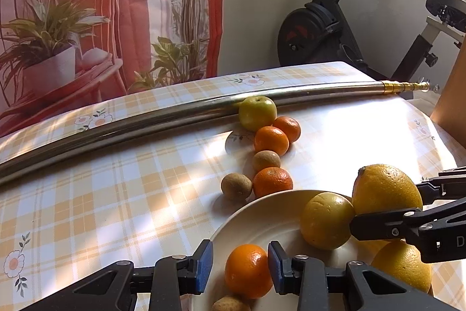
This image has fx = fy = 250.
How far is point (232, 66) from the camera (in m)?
1.40
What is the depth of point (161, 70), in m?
0.76
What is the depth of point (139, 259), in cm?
19.4
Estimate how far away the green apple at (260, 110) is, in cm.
31.6
